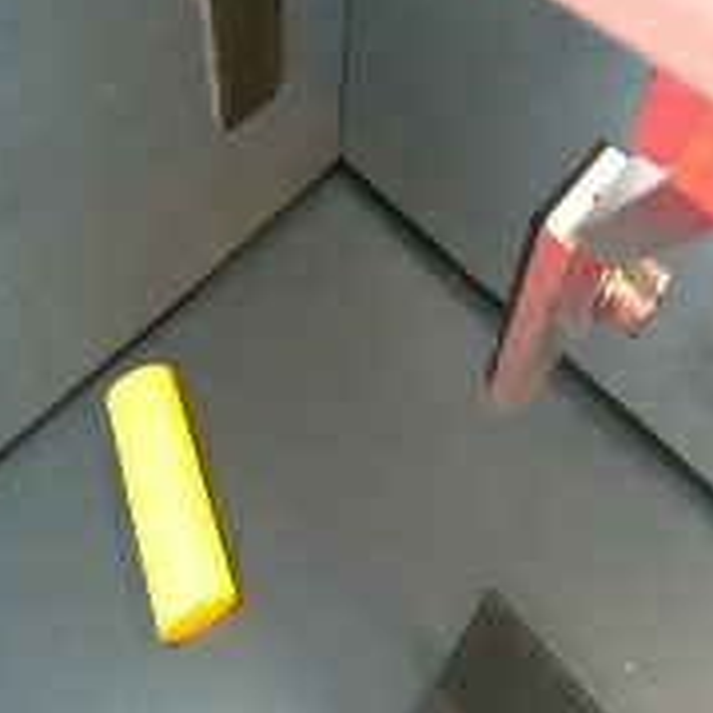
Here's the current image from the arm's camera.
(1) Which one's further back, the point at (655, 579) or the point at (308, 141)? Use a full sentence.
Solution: Depth comparison of the point at (655, 579) and the point at (308, 141): the farther is the point at (308, 141).
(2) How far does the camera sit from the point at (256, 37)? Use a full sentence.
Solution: Seen from the camera, the point at (256, 37) lies at a depth of 16.0 cm.
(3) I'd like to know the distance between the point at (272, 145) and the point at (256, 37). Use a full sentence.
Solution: distance from the point at (272, 145) to the point at (256, 37) is roughly 22.1 cm
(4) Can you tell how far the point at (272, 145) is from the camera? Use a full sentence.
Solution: The estimated depth of the point at (272, 145) from the camera is 37.8 cm.
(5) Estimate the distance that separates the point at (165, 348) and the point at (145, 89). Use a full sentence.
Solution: Between the point at (165, 348) and the point at (145, 89), the distance is 10.7 cm.
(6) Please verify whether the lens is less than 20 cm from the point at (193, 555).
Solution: no
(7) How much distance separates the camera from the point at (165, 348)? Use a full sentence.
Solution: The distance between the lens and the point at (165, 348) is 34.3 cm.
